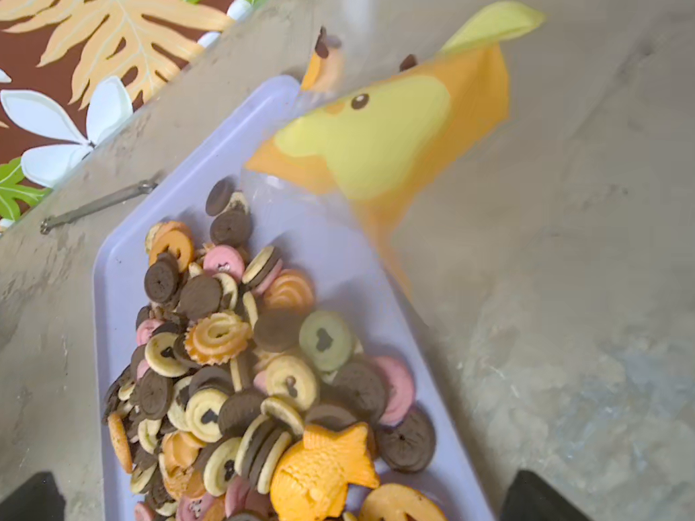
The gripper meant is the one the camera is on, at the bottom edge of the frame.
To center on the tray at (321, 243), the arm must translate right.
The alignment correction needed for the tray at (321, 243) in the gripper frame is 0.024 meters to the right and 0.045 meters down.
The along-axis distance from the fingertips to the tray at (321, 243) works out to 0.200 meters.
